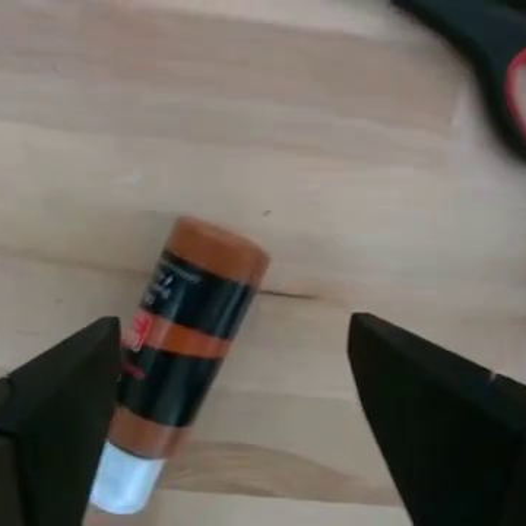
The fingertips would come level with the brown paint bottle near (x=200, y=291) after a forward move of 4.0 centimeters.
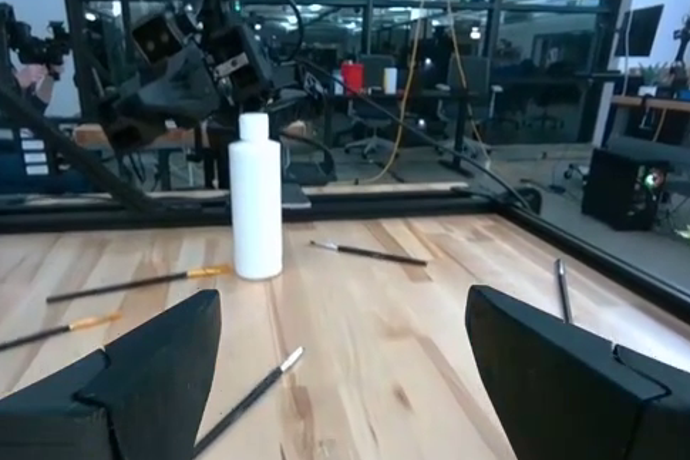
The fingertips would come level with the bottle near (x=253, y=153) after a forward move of 33.2 centimeters.
